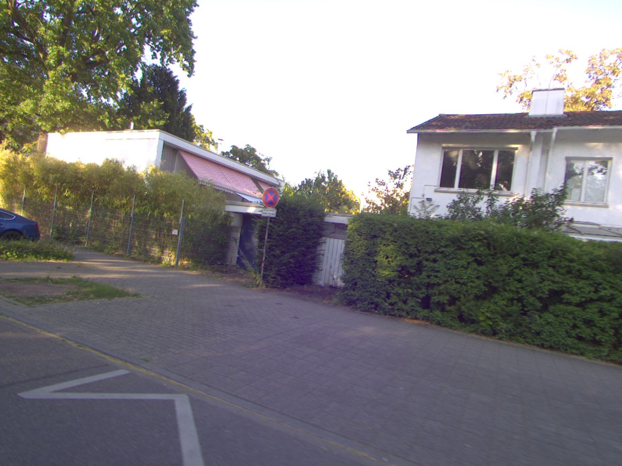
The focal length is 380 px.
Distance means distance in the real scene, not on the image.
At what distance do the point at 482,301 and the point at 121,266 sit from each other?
10588 mm

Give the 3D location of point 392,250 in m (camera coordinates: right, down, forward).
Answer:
(2.00, 0.42, 9.41)

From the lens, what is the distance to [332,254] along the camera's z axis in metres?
13.4

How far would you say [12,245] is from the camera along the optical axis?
11180 millimetres

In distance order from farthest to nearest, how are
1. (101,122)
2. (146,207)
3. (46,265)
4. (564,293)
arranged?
(101,122), (146,207), (46,265), (564,293)

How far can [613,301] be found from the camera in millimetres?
7675

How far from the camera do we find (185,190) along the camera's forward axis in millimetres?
13993

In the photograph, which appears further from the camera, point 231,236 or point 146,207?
point 231,236

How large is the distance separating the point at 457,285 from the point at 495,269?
1.33 metres

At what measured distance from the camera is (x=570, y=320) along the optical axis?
757cm

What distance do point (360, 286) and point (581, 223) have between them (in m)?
7.28

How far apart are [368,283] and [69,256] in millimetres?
9342

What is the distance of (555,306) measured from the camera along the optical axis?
7.98 m

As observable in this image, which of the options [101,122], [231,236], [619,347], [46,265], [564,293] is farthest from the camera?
[101,122]

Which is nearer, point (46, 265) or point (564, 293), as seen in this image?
point (564, 293)

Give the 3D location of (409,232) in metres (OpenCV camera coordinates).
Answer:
(2.36, -0.01, 9.16)

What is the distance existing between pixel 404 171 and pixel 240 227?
39.1 ft

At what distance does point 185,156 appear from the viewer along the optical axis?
2212 cm

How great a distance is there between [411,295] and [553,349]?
3091mm

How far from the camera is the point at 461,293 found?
29.9 feet

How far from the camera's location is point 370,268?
31.3ft

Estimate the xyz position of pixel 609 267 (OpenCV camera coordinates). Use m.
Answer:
(5.94, 0.66, 7.46)

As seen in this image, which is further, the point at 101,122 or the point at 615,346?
the point at 101,122
